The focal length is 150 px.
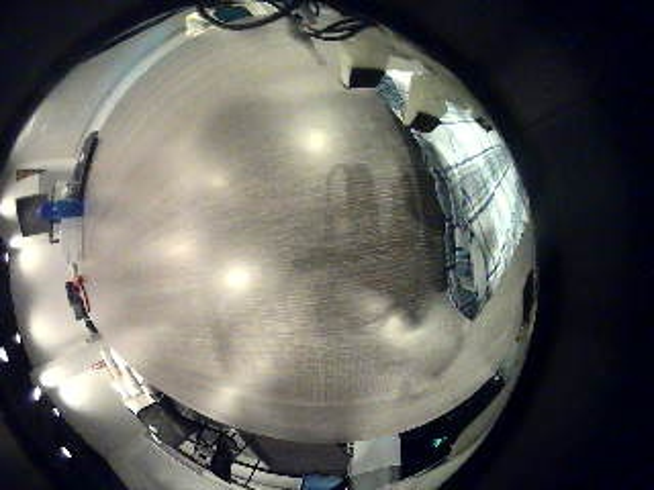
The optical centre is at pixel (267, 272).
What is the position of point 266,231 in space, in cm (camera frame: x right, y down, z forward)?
(0.0, -2.8, 10.3)

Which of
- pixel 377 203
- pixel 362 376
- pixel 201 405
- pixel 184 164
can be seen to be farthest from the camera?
pixel 201 405

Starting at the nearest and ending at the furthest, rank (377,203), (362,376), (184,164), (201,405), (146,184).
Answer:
(377,203)
(362,376)
(184,164)
(146,184)
(201,405)

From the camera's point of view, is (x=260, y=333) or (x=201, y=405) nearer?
(x=260, y=333)

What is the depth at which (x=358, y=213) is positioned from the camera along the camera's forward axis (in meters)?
0.081

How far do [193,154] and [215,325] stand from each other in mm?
166

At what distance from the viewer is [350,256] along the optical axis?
0.087 meters

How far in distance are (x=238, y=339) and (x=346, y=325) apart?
0.296 ft

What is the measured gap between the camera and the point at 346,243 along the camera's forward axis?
8.7 cm

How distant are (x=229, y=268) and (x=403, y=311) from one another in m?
0.131

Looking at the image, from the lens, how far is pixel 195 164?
114mm

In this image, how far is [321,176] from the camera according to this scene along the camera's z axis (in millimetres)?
85

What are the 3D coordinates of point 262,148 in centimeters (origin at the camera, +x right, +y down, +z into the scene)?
(-0.3, -9.1, 9.3)

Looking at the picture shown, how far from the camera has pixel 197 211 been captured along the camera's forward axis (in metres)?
0.121

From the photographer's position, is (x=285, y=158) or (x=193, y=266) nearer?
(x=285, y=158)

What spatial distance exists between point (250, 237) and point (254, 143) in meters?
0.074

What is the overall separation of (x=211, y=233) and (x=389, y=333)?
15.6 cm

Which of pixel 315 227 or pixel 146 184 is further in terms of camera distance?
pixel 146 184

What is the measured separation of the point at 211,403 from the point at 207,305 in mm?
170

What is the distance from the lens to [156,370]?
21.8 centimetres

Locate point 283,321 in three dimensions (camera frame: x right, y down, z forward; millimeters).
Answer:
(13, 37, 111)

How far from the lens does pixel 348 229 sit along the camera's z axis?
8.5cm

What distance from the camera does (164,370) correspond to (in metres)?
0.202
